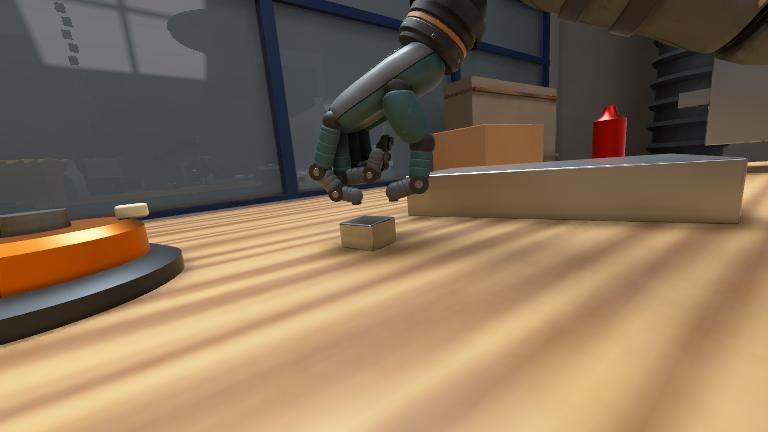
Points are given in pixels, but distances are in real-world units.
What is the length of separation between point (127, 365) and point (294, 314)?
0.063 metres

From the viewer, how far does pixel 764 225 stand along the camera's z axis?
211mm

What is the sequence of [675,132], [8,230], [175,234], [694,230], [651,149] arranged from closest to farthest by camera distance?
[8,230] → [694,230] → [175,234] → [675,132] → [651,149]

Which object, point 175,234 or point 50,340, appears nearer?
point 50,340

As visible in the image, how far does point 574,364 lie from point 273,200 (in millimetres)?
1772

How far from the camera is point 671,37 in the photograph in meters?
0.194

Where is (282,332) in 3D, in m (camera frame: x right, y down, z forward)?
(-0.044, 0.050, 0.125)

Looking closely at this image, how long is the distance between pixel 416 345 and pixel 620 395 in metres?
0.060

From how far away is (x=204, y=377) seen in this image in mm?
101

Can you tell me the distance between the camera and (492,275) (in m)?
0.165

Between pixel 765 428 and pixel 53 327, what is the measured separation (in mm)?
267

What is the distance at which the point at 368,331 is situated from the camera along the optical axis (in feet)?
0.393

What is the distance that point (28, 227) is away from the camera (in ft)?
0.568

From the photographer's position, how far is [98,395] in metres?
0.096

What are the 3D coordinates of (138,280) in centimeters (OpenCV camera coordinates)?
(-15.1, 4.0, 17.7)

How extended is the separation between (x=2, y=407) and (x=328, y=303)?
0.112 meters

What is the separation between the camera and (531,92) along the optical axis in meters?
2.386

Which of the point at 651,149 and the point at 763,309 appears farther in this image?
the point at 651,149

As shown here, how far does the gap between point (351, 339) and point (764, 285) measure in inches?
7.27

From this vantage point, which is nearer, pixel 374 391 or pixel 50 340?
pixel 374 391

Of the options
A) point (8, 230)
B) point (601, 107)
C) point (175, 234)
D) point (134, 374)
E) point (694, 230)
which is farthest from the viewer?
point (601, 107)

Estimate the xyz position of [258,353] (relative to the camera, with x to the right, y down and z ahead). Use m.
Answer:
(-0.049, 0.053, 0.111)

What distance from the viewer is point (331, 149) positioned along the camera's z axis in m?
0.247
